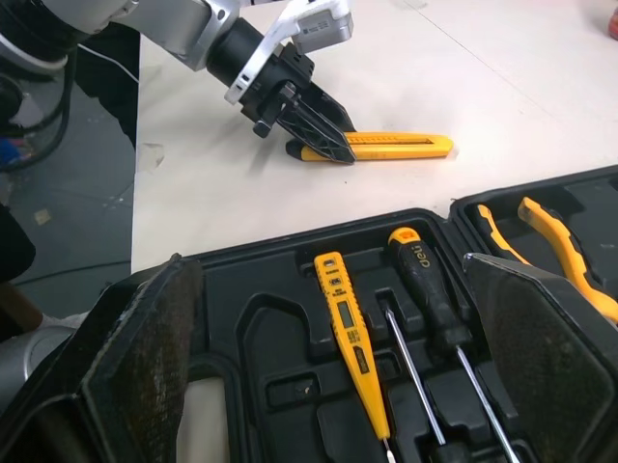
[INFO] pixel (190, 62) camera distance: 29.3 centimetres
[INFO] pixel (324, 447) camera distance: 17.4 centimetres
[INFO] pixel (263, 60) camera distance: 27.2 centimetres
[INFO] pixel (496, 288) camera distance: 8.5 centimetres
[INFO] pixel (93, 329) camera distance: 6.1 centimetres
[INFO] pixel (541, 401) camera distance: 7.0 centimetres
